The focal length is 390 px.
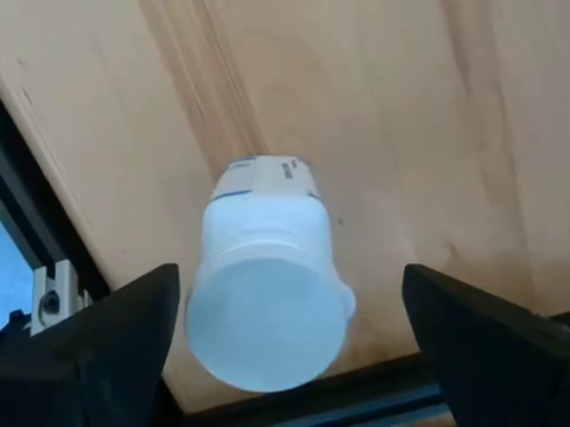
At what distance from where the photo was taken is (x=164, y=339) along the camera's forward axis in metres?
0.090

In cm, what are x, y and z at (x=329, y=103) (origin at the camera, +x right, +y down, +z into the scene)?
(1.8, -4.5, 16.1)

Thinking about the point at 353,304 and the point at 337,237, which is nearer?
the point at 353,304

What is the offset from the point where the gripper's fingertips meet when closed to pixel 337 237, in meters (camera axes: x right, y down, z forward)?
(0.020, -0.007, 0.073)

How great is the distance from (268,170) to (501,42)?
0.335 ft

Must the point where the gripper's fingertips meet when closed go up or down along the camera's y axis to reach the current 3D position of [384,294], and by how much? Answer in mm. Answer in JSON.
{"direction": "down", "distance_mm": 21}

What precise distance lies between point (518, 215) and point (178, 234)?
0.154 m

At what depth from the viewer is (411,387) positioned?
0.189 m

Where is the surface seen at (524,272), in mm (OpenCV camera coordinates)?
(112, 28, 188)

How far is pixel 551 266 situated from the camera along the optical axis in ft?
0.614

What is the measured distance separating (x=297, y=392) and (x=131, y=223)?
12.3 centimetres

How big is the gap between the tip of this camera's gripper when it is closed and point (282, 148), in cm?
7.4

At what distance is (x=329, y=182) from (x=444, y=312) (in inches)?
3.48

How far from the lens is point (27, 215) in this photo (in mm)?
166

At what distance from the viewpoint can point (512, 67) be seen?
155 mm

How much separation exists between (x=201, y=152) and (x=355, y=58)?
0.242 feet

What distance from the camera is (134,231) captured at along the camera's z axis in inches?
7.17

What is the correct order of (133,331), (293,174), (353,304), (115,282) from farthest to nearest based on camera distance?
(115,282) > (293,174) > (353,304) > (133,331)

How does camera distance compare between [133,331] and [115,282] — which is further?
[115,282]

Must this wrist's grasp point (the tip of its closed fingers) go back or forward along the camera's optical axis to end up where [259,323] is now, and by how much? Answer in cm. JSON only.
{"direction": "back", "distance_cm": 2.1}

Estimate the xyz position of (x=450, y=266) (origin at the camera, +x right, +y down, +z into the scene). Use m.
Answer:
(0.077, 0.025, 0.187)

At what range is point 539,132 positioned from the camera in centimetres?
16.5

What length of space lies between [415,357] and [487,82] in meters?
0.134

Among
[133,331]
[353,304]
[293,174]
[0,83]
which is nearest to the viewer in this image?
[133,331]

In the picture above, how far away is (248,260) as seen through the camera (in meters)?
0.086

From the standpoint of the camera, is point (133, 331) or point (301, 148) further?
point (301, 148)

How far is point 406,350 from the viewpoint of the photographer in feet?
0.672
